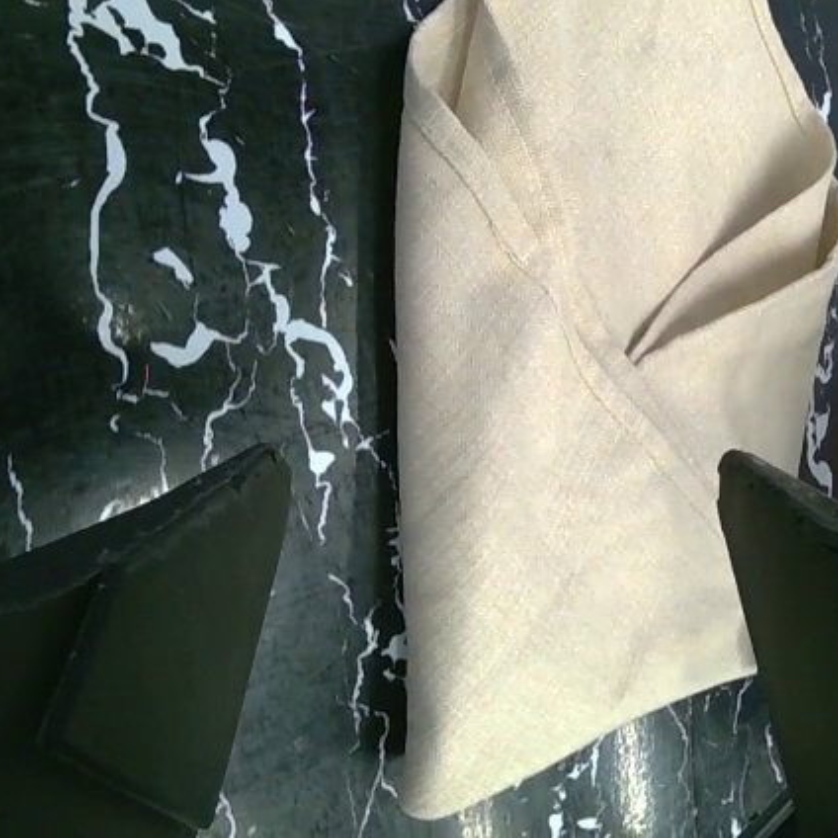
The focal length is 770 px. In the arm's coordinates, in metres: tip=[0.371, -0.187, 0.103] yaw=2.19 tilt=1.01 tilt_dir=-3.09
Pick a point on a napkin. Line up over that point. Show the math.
Napkin: at (623, 210)
Where the gripper would land: (300, 419)
Gap right in the picture ≈ 0.125 m
Gap up in the picture ≈ 0.070 m
Picture right, in the arm's axes = (cos(yaw), sin(yaw)) = (cos(2.19), sin(2.19)) = (-0.580, 0.814)
Picture up, in the arm's axes = (-sin(yaw), cos(yaw)) = (-0.814, -0.580)
Move = gap right · picture right + gap up · picture up = 0.125 · (-0.580, 0.814) + 0.070 · (-0.814, -0.580) = (-0.129, 0.061) m
Goal = tip + move = (0.371, -0.187) + (-0.129, 0.061) = (0.242, -0.126) m
Distance to move = √((-0.129)² + 0.061²) = 0.143 m
Lined up already (within 0.02 m)? 0.143 ≥ 0.02, so no
